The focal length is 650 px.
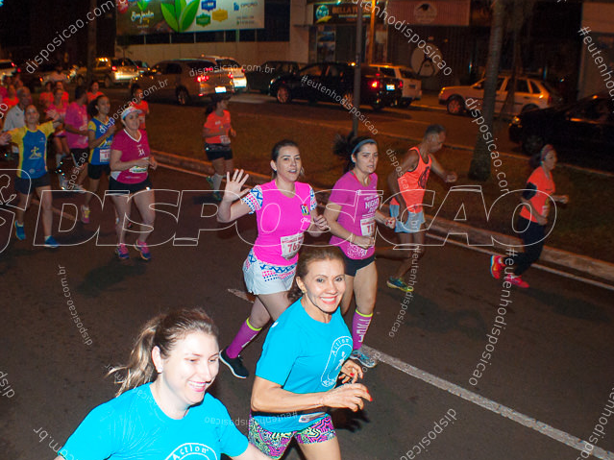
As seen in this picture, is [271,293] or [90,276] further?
[90,276]

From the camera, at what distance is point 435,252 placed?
9.88 metres

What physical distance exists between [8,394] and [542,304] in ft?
19.6

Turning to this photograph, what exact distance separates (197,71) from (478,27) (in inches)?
527

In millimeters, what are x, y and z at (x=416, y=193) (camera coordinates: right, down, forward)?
(1173, -393, 7202)

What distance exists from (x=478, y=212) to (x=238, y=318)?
237 inches

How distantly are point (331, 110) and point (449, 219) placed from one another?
1432cm

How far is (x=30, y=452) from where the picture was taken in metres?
4.59

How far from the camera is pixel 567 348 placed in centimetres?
682

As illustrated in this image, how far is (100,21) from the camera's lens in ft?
155

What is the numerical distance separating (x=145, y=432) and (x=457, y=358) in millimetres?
4578

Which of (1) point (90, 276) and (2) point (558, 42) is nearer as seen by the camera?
(1) point (90, 276)

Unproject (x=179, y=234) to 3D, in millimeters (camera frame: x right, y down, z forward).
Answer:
(-2066, 77, 10301)

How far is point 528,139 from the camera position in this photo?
1692 centimetres

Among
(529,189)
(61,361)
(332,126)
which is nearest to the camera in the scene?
(61,361)

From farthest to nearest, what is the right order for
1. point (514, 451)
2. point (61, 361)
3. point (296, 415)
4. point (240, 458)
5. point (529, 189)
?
point (529, 189) > point (61, 361) > point (514, 451) > point (296, 415) > point (240, 458)

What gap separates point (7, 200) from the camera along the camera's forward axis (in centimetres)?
1214

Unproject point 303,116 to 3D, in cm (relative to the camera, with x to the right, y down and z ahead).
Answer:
(-17, -399, 2302)

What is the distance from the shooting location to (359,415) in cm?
536

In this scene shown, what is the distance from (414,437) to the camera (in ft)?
16.7

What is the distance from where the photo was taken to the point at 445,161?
14.9 meters

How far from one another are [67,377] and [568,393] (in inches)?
175

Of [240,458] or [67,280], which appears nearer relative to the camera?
[240,458]
